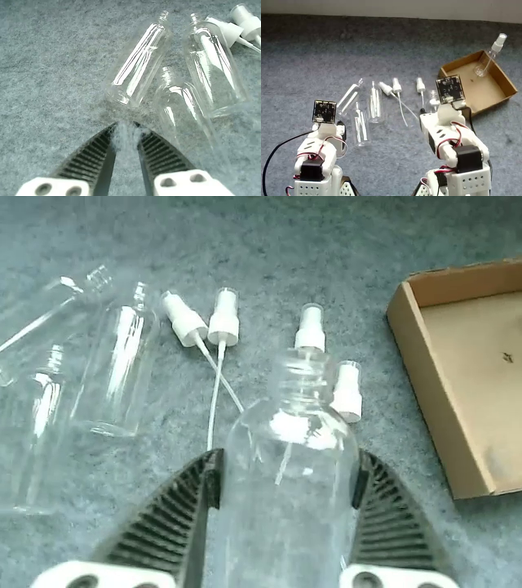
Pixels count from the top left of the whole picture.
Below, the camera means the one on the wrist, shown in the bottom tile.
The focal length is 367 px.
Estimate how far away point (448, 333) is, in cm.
29.1
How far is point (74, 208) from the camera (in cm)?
32.5
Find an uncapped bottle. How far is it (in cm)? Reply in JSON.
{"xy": [284, 426], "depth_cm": 10.7}
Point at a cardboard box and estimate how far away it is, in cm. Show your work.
Pixel: (420, 360)
Edges: (453, 268), (453, 499)
Size in pixels = 499 - 268 = 231 px
True size ≈ 16.2 cm
Distance = focal length * true size / size in pixels = 367 * 16.2 / 231 = 25.7 cm
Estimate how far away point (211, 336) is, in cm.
27.2
